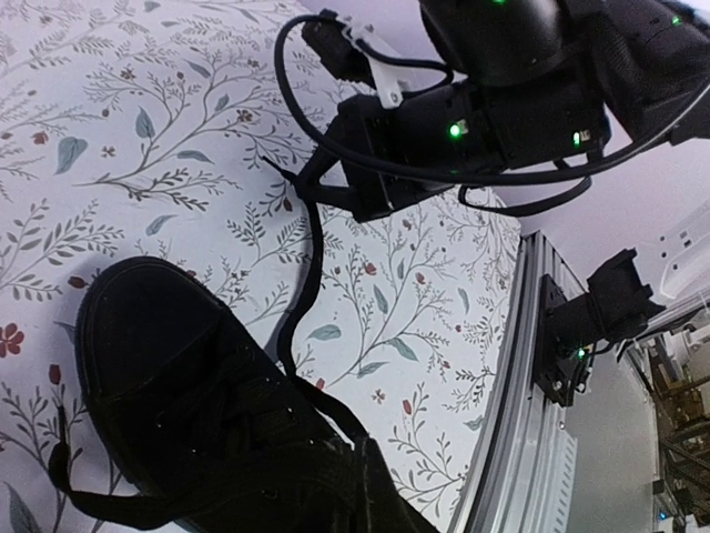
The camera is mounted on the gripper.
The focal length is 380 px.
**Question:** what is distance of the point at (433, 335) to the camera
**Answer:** Approximately 300 mm.

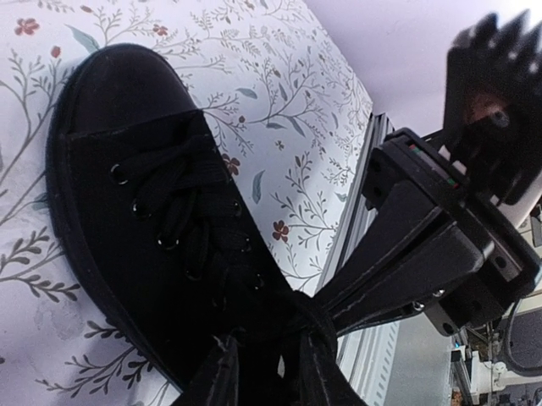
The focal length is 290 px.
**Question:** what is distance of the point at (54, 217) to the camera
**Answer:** Approximately 98 mm.

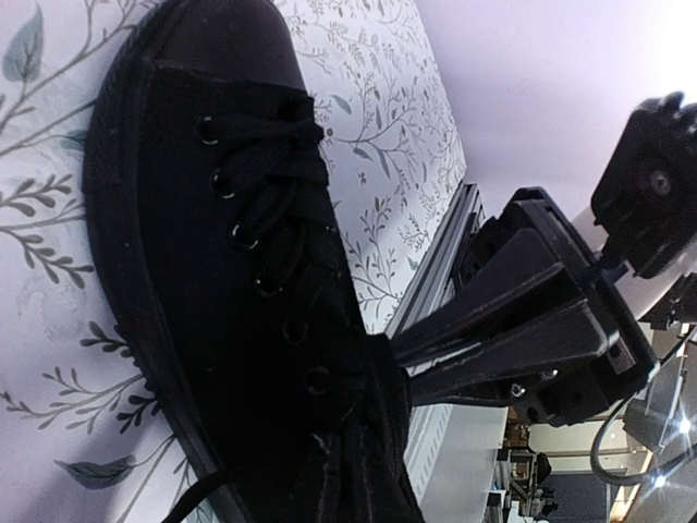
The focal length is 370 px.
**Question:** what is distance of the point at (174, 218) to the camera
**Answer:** Approximately 93 mm.

